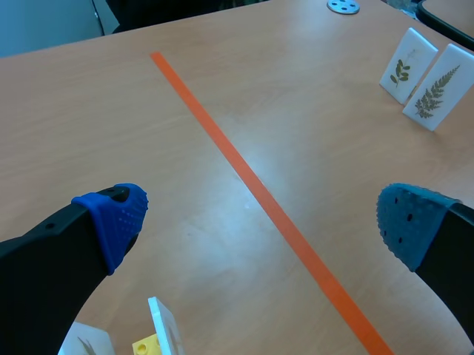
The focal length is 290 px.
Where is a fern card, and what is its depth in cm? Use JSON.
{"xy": [449, 79], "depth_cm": 39.1}
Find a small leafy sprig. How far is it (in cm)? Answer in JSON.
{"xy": [426, 103], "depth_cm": 42.9}
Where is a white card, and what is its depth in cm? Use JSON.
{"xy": [412, 58], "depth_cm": 43.6}
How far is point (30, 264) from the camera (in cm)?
6.5
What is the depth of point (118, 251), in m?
0.10
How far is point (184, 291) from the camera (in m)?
0.29
